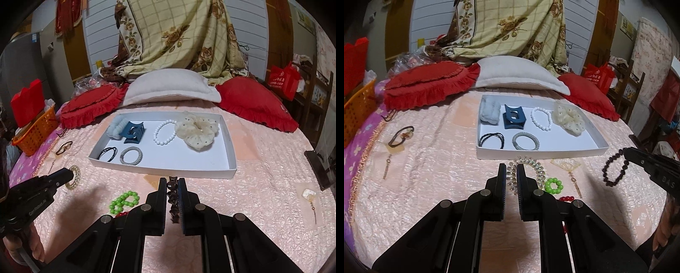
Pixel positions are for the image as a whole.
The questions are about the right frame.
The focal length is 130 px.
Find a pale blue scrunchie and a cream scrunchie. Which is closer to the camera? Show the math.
Pale blue scrunchie: pixel (490, 112), depth ≈ 28.3 cm
Cream scrunchie: pixel (569, 119), depth ≈ 33.5 cm
Comparison: 28.3 < 33.5
Closer to the camera: pale blue scrunchie
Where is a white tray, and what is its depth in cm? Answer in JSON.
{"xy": [554, 153], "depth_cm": 24.3}
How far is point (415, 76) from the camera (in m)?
0.30
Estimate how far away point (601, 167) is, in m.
0.26
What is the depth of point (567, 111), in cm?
36.9
